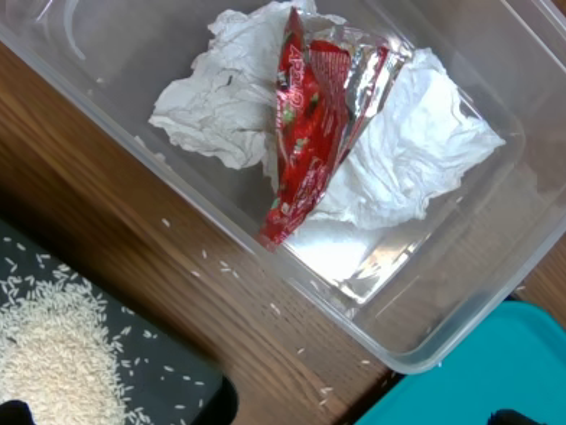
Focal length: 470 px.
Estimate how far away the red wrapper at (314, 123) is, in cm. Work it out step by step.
Physical span ~ 12.7 cm
Endpoints: (269, 246), (350, 30)
Apparent span = sqrt((350 - 269)**2 + (246 - 30)**2) = 231 px
Distance from the camera = focal length * physical span / apparent span = 470 * 12.7 / 231 = 25.8 cm
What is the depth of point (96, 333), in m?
0.330
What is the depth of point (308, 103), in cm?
27.5
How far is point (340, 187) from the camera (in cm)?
30.6
